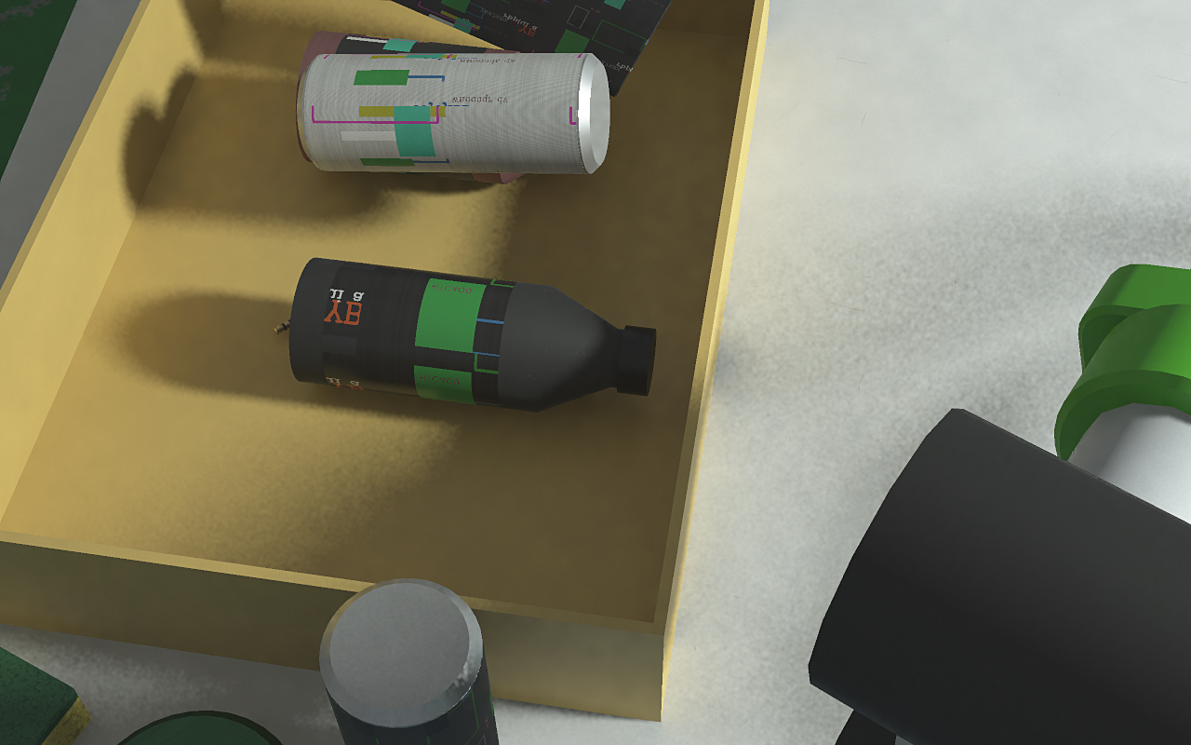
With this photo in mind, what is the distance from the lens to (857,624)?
1.104 ft

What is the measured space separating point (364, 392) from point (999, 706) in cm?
46.6

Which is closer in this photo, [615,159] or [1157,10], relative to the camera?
[615,159]

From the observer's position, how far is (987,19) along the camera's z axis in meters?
0.892

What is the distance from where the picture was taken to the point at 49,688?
0.639 metres

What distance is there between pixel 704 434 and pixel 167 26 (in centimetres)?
34.5

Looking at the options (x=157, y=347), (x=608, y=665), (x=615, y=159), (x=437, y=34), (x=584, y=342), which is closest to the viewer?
(x=608, y=665)

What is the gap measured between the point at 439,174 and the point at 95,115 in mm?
162

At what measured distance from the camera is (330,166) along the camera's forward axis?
0.748m

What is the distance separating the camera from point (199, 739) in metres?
0.617

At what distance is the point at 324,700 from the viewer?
2.176 ft

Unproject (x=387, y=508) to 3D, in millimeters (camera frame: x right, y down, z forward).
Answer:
(-90, 59, 712)

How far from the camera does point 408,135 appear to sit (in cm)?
72.4

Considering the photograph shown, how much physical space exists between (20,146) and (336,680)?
1.459 ft

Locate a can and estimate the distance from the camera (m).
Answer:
[455,113], 0.717 m

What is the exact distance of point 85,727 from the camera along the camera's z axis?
0.658m

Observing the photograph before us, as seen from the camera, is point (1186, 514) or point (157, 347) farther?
point (157, 347)

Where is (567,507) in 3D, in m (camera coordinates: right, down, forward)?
(-0.012, 0.058, 0.711)
